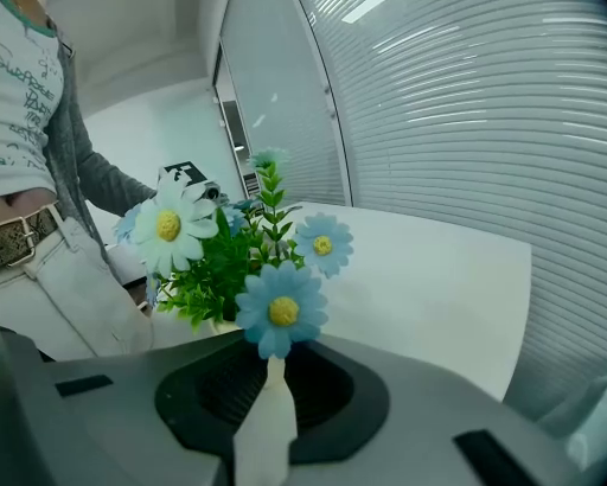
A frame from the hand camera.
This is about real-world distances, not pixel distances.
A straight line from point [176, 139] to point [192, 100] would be 2 ft long.
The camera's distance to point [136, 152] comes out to 5 ft.
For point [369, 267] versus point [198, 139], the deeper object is point [198, 139].
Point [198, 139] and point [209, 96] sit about 2 ft from each other.
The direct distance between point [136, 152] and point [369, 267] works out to 9 ft.
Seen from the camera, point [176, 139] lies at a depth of 6 ft.
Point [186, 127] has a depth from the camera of 6 ft.
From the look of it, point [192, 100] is 6 ft from the camera.
